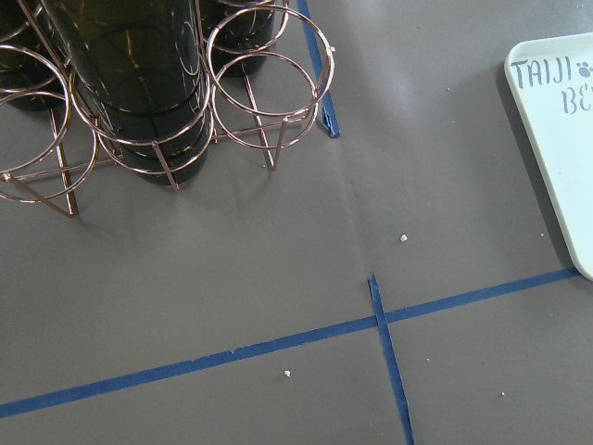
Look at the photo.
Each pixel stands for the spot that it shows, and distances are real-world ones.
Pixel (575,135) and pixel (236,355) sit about 42 centimetres from each other.
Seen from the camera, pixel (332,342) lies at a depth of 38 centimetres.
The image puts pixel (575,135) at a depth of 46 centimetres.
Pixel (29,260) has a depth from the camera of 35 centimetres.
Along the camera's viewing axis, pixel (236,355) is 36 centimetres out.
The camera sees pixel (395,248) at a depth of 40 centimetres.
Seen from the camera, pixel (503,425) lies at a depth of 39 centimetres.
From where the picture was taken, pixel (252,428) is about 35 centimetres away.
